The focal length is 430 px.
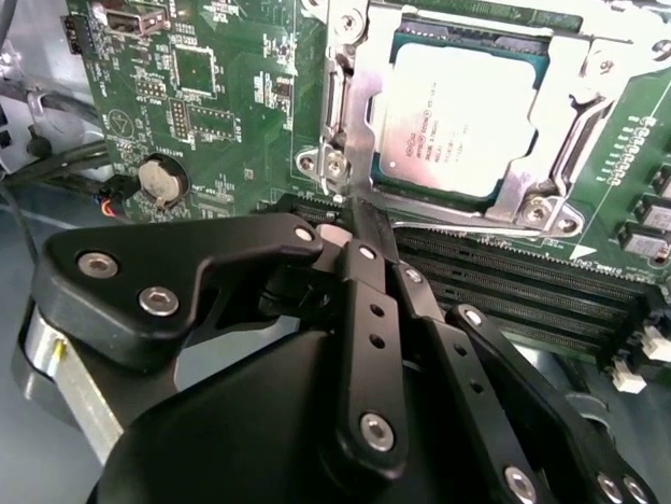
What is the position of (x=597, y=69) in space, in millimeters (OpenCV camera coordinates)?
(70, -48, 112)

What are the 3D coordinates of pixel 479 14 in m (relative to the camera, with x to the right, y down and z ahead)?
(0.039, -0.065, 0.115)

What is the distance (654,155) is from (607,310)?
6.0 centimetres

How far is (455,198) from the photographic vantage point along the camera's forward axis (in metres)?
0.15

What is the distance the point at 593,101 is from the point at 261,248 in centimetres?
10.0

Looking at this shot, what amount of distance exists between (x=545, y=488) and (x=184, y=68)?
164 millimetres

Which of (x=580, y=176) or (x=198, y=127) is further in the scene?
(x=198, y=127)

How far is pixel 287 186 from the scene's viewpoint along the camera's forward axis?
0.567ft

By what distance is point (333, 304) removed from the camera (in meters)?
0.11

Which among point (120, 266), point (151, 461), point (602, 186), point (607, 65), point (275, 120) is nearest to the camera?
point (151, 461)

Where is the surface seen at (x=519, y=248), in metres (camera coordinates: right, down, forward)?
(0.068, -0.001, 0.157)

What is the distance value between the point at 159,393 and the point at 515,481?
59 mm

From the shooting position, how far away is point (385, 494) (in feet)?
0.21

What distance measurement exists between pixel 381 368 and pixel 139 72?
149 millimetres

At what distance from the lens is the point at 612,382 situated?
0.18 m

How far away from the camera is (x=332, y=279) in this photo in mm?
115

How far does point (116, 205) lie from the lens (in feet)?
0.63

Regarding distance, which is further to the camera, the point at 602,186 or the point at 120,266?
the point at 602,186

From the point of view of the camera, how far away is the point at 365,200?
15.7 cm

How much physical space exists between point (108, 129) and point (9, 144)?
71mm

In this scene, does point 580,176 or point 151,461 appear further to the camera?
point 580,176

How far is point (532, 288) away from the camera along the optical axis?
0.16 meters

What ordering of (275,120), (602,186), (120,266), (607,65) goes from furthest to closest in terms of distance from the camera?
(275,120), (602,186), (607,65), (120,266)
